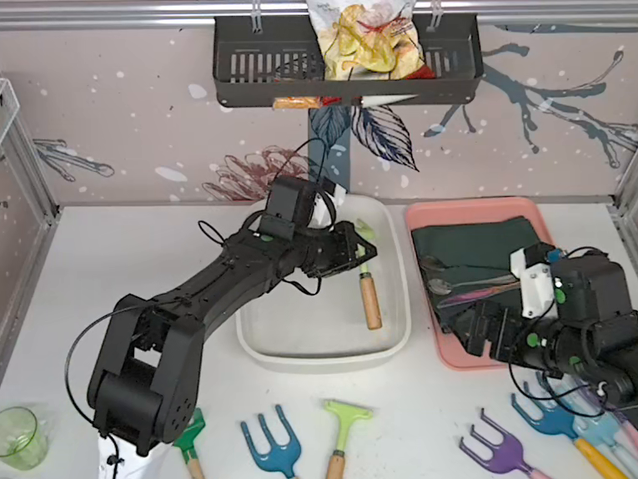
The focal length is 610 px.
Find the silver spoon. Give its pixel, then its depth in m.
(439, 286), 1.069 m
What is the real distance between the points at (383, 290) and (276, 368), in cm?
24.3
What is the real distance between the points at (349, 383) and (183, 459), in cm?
28.0
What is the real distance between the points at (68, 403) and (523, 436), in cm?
66.9
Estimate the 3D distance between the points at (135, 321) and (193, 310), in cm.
5.8
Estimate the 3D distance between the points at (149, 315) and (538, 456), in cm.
62.1
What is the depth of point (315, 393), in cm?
96.8
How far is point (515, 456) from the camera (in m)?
0.891
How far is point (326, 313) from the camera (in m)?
1.055
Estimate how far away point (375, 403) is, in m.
0.960
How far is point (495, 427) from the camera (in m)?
0.924
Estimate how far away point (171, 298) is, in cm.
62.3
